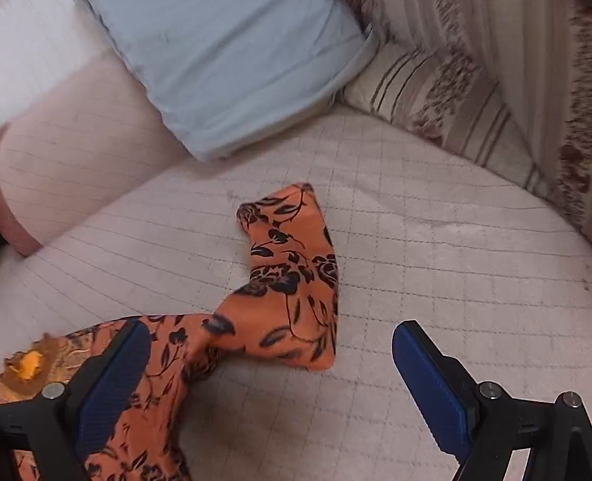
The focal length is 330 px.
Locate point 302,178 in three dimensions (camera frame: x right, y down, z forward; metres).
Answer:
(0.010, -0.088, 0.455)

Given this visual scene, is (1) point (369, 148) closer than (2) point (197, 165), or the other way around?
(1) point (369, 148)

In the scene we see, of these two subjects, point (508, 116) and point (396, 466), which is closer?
point (396, 466)

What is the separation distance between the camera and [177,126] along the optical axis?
418mm

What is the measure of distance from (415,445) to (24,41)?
3.374ft

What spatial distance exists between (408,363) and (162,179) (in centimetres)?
54.4

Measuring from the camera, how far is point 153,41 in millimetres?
389

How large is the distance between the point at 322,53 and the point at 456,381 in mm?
489

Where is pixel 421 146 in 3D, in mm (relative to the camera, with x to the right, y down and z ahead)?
(189, -137, 445)

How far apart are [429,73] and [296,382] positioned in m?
0.460

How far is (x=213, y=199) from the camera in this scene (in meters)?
0.473

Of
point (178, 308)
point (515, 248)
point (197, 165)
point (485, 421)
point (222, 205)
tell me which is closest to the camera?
point (485, 421)

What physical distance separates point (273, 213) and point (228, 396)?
0.213 meters

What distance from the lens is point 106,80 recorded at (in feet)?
1.560

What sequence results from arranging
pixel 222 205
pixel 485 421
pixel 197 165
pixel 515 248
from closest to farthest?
pixel 485 421 < pixel 515 248 < pixel 222 205 < pixel 197 165

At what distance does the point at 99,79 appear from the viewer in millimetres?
477

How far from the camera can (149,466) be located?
232mm

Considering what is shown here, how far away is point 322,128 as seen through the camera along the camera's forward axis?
0.514m

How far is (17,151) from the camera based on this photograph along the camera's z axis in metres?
0.453

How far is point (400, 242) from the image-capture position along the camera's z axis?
36.2 cm

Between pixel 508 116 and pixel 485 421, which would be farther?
pixel 508 116

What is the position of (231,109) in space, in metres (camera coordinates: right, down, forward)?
(-0.088, -0.183, 0.422)

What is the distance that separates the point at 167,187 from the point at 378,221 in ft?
1.166
